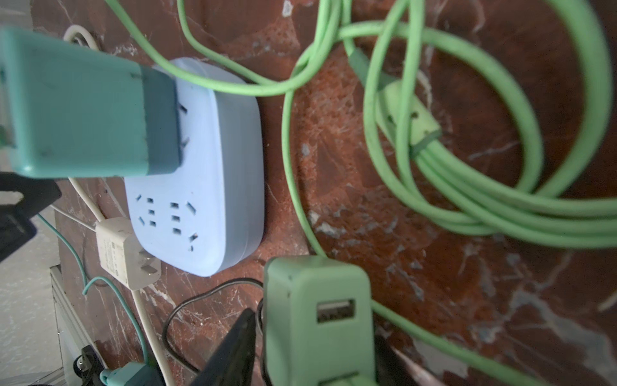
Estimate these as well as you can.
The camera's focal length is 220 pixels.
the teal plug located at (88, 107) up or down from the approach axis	up
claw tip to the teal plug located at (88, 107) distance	10.6 cm
